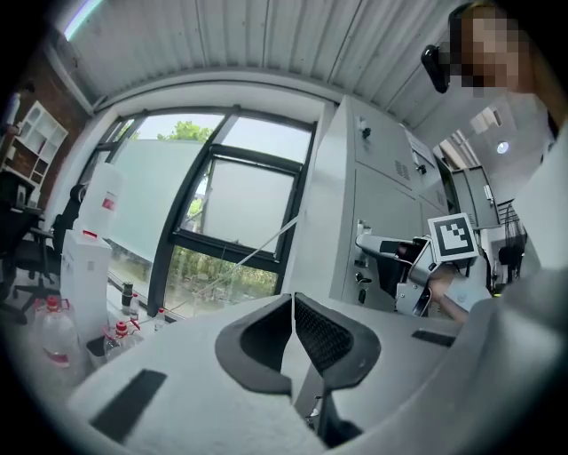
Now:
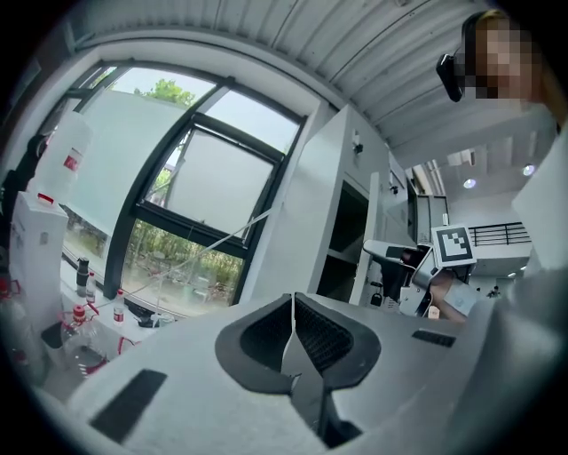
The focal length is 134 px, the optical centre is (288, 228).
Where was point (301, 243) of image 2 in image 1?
[322, 248]
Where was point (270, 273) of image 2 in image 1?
[298, 284]
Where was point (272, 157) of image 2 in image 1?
[291, 169]
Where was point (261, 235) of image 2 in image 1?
[291, 247]
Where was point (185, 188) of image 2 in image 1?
[216, 214]
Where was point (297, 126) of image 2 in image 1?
[309, 134]
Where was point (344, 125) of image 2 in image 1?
[346, 117]
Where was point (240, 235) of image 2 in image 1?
[271, 250]
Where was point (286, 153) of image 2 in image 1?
[303, 162]
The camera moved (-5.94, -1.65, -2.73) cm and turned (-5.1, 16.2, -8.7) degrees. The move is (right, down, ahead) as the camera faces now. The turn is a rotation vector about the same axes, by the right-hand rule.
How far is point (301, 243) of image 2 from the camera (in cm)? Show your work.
Same point in image 1: (322, 248)
Lens distortion: small
With the camera's turn undone = (322, 248) rotated by (5.1, -16.2, 8.7) degrees = (281, 237)
Disparity in x = 281 - 301 = -20 px
Pixels from centre = 281 - 288 = -7 px
Depth = (focal length × move right - pixels from centre × move ahead) / disparity = (134 × (-5.94) - (-7) × (-2.73)) / (-20) = (-795.96 - 19.11) / (-20) = -815.07 / (-20) = 40.8 cm
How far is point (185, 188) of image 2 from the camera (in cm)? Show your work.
Same point in image 1: (216, 214)
Lens distortion: too large to triangulate
Depth by eye ≈ 82.6 cm
